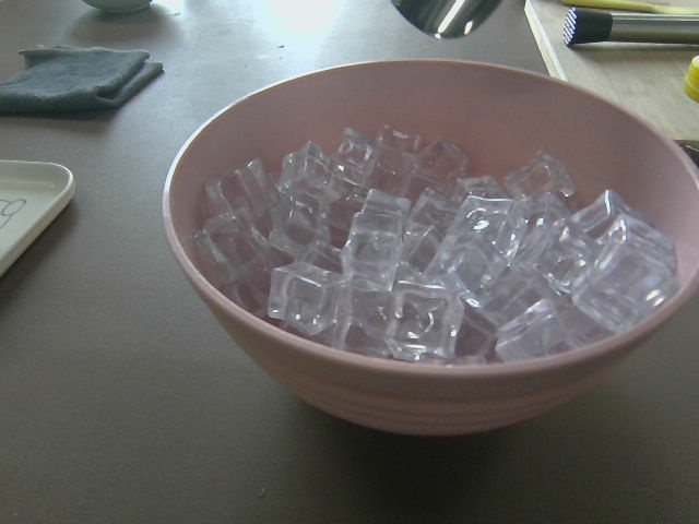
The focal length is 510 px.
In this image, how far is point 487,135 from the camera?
27.1 centimetres

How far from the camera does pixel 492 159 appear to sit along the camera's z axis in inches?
10.77

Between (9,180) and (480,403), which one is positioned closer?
(480,403)

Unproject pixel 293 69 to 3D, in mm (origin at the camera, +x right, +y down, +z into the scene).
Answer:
(-57, -195, 506)

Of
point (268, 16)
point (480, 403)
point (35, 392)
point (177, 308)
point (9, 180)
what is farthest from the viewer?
point (268, 16)

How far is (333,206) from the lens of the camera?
0.239 metres

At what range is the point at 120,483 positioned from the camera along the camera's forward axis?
0.207 meters

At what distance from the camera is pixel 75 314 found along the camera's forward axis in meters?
0.275

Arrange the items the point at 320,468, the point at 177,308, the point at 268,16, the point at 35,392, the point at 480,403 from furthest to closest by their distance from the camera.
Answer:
the point at 268,16 → the point at 177,308 → the point at 35,392 → the point at 320,468 → the point at 480,403

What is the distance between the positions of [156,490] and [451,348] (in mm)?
135

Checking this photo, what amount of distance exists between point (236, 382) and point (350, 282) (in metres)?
0.095

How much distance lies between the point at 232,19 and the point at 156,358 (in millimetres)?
509

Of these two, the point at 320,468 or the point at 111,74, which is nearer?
the point at 320,468

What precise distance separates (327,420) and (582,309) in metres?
0.117

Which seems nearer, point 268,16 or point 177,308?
point 177,308

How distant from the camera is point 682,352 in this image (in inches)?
9.66

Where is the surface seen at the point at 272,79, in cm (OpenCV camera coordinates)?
(-7.5, -17.9, 49.0)

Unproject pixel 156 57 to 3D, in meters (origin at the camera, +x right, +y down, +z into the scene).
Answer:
(-0.206, -0.221, 0.540)

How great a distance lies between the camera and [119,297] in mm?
284

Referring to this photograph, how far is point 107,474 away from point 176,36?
0.520 m

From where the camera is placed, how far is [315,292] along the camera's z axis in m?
0.181

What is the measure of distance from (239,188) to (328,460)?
4.81 inches

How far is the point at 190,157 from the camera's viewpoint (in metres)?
0.212
